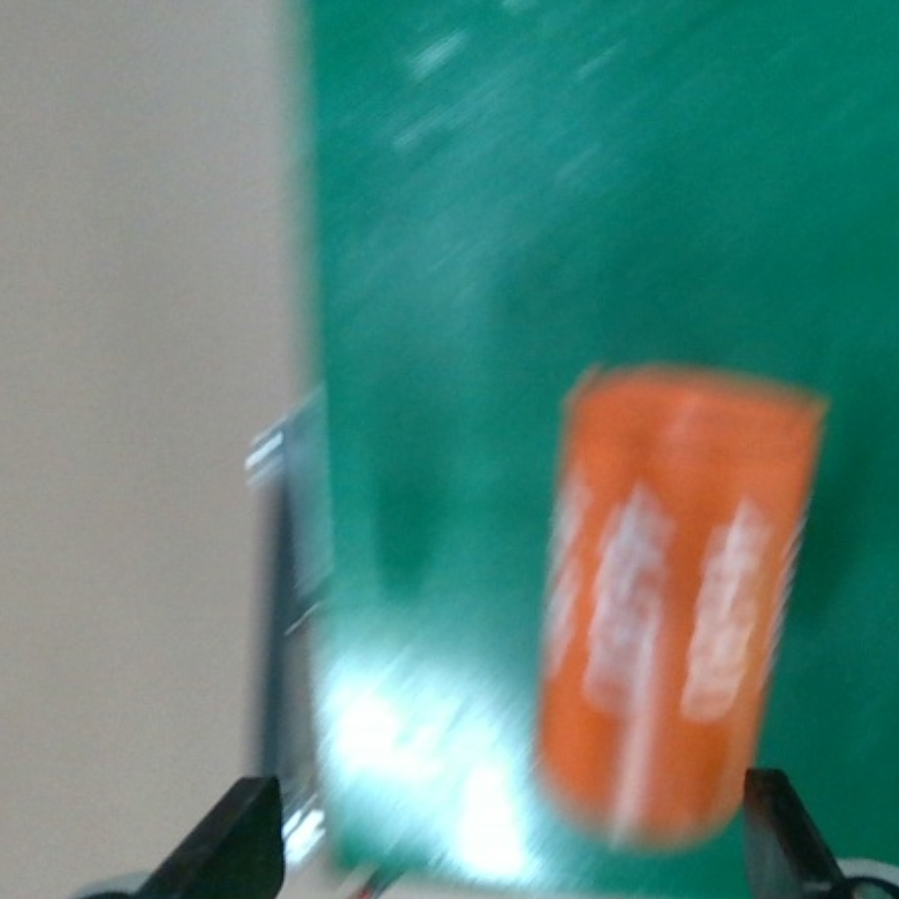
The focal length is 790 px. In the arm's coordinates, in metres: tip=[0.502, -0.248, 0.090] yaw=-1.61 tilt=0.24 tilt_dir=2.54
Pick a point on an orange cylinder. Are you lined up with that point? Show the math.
Orange cylinder: pixel (685, 484)
Where the gripper would land: (539, 718)
Gap right in the image: about 0.032 m
Gap up in the image: about 0.069 m
Image right, in the arm's axes = (cos(yaw), sin(yaw)) = (cos(-1.61), sin(-1.61)) = (-0.039, -0.999)
Image up, in the arm's axes = (-sin(yaw), cos(yaw)) = (0.999, -0.039)
Move = gap right * image right + gap up * image up = 0.032 * (-0.039, -0.999) + 0.069 * (0.999, -0.039) = (0.068, -0.035) m
New position = tip + move = (0.502, -0.248) + (0.068, -0.035) = (0.570, -0.283) m
Distance to move = sqrt(0.068^2 + (-0.035)^2) = 0.076 m
Lined up (within 0.02 m)? 0.076 >= 0.02, so no
